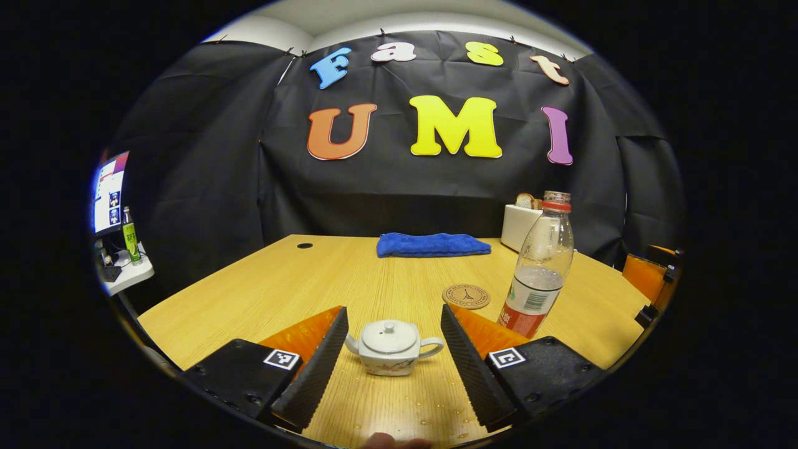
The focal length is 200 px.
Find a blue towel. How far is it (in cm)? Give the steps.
Position in the image: (439, 245)
Edges: (376, 245), (487, 244)
Span in pixels = sqrt((487 - 376)^2 + (245 - 244)^2) = 111 px
Actual span: about 33.6 cm
Distance from the camera = focal length * actual span / span in pixels = 200 * 33.6 / 111 = 60.5 cm
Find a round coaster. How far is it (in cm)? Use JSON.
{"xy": [464, 295], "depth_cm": 31.8}
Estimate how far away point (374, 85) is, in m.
0.658
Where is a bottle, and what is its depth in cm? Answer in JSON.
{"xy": [547, 248], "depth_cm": 14.0}
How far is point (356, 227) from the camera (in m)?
0.724
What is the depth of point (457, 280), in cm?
38.3
